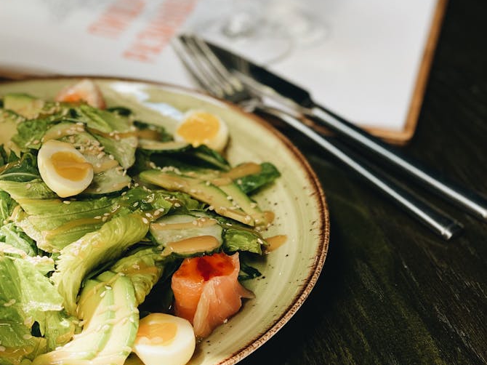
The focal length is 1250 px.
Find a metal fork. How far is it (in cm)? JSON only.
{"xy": [281, 111], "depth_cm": 62.5}
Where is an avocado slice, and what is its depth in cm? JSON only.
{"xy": [210, 195], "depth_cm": 53.5}
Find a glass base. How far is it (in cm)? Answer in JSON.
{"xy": [263, 29], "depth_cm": 74.5}
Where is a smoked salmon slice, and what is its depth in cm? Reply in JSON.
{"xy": [208, 291], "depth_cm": 48.8}
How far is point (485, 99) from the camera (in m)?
0.658
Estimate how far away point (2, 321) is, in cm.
48.6
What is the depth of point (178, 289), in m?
0.495
